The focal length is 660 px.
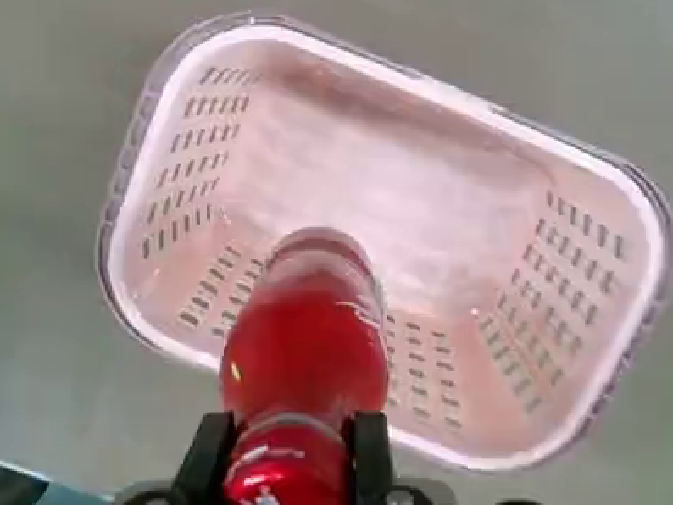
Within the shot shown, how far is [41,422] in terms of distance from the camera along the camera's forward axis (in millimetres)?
624

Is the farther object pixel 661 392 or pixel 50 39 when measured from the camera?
pixel 661 392

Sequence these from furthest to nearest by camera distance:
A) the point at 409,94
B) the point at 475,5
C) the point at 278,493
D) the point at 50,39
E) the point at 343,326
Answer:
1. the point at 50,39
2. the point at 475,5
3. the point at 409,94
4. the point at 343,326
5. the point at 278,493

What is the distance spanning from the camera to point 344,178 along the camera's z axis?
1.659 ft

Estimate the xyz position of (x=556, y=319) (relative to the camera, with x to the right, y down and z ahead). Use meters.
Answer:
(0.140, 0.042, 0.420)

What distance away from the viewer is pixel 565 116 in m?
0.492

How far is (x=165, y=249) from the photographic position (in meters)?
0.417

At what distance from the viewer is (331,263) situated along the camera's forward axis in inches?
8.84

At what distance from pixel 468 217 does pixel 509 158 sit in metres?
0.056

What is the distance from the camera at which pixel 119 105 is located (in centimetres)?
51.4

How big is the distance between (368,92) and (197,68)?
0.536 feet

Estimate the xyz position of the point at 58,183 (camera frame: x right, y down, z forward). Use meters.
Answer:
(-0.231, -0.058, 0.541)

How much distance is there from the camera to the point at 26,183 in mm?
543

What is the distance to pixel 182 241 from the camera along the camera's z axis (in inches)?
17.42

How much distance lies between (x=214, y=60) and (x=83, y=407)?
16.20 inches

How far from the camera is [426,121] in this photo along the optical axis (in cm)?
47.5

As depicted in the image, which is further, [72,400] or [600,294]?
[72,400]

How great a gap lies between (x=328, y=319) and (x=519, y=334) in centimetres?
31.0

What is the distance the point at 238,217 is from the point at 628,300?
0.284m

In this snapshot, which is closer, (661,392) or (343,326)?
(343,326)

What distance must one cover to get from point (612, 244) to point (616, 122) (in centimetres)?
16.0

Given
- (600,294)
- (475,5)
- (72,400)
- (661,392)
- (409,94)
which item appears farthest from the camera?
(72,400)

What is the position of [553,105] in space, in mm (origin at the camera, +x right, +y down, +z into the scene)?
(164, -111, 490)
